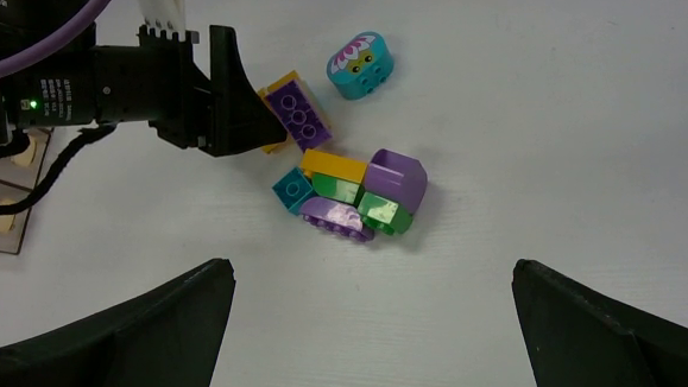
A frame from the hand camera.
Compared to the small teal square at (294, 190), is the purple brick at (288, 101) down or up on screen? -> Up
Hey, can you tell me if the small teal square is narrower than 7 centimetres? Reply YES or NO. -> YES
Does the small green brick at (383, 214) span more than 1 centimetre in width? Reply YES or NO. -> YES
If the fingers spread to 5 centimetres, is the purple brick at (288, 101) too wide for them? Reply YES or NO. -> NO
